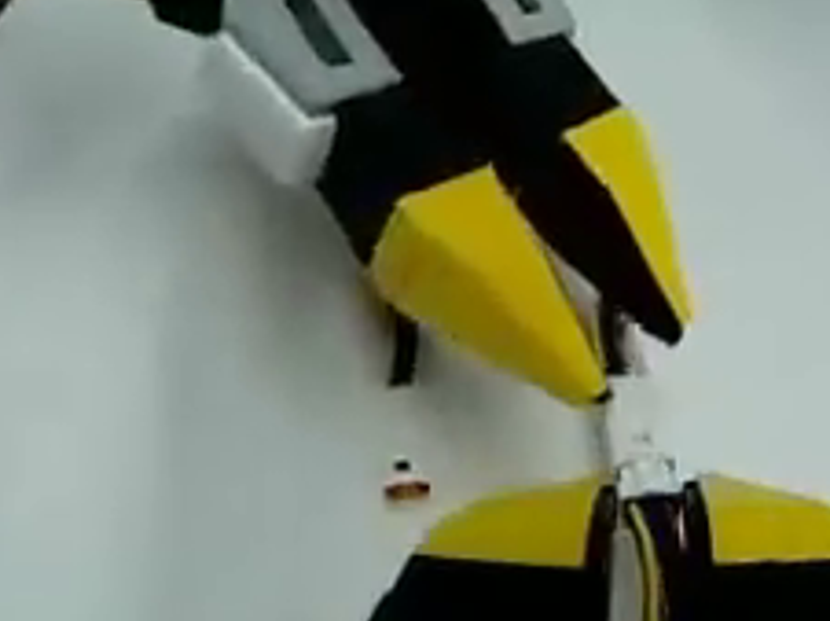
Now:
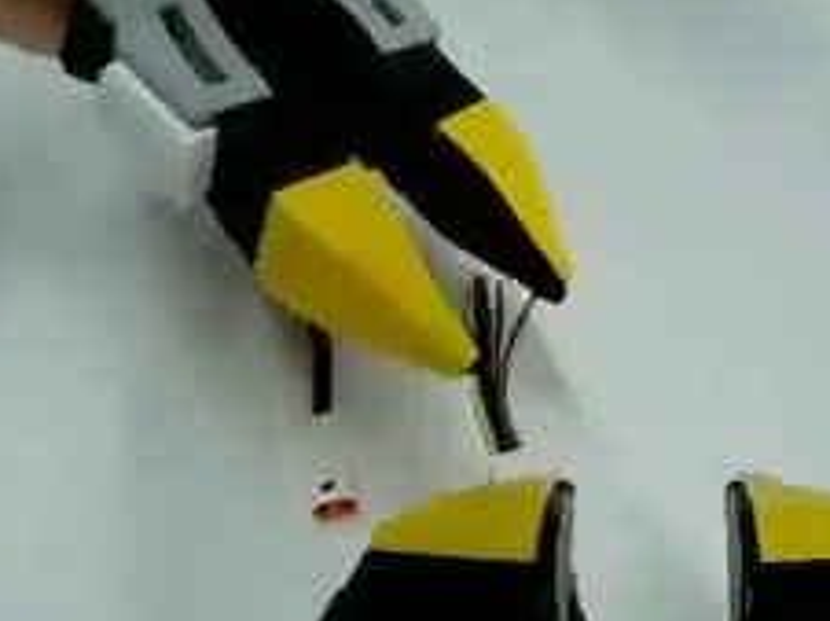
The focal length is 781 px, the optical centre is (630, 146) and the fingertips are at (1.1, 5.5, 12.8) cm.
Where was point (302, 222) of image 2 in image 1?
[427, 230]
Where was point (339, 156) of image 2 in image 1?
[470, 162]
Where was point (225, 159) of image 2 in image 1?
[342, 148]
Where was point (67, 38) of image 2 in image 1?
out of view
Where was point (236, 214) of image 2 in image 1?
[350, 207]
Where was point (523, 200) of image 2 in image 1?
[647, 231]
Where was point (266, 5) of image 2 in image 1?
out of view
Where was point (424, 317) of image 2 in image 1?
[554, 344]
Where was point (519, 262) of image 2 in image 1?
[641, 300]
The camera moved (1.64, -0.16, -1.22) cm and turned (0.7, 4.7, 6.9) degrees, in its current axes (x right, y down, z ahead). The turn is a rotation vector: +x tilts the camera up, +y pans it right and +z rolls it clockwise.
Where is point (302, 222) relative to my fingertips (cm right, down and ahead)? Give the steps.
Same point in image 1: (427, 230)
Lens distortion: too large to triangulate
Depth by eye ≈ 14.2 cm
Right of the camera ≈ -6.4 cm
Down from the camera ≈ 1.5 cm
From the fingertips = (right, down, depth) - fingertips = (-6.4, 1.5, 14.2) - (1.1, 5.5, 12.8) = (-7.5, -4.0, 1.4) cm
If I closed now, would that point be between the fingertips? no
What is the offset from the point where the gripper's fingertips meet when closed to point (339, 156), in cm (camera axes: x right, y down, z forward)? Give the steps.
Same point in image 1: (470, 162)
Lens distortion: too large to triangulate
Depth by eye ≈ 15.5 cm
Right of the camera ≈ -6.1 cm
Down from the camera ≈ 0.2 cm
From the fingertips = (right, down, depth) - fingertips = (-6.1, 0.2, 15.5) - (1.1, 5.5, 12.8) = (-7.2, -5.3, 2.7) cm
If I closed now, would that point be between the fingertips? no
